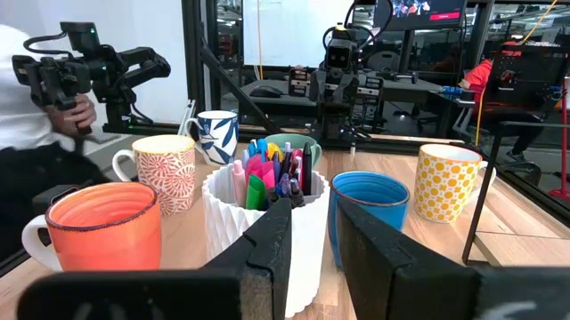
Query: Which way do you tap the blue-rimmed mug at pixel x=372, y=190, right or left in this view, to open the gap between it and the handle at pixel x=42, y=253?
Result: right
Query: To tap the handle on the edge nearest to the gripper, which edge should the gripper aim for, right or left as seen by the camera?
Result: right
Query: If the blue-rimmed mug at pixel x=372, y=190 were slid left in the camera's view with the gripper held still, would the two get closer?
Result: yes
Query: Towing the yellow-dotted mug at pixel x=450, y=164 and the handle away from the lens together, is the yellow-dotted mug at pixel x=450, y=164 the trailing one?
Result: no
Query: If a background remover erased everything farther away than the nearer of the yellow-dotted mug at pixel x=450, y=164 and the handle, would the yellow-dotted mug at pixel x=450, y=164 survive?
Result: no
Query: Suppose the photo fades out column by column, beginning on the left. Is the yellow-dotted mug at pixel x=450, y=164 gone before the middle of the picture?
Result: no
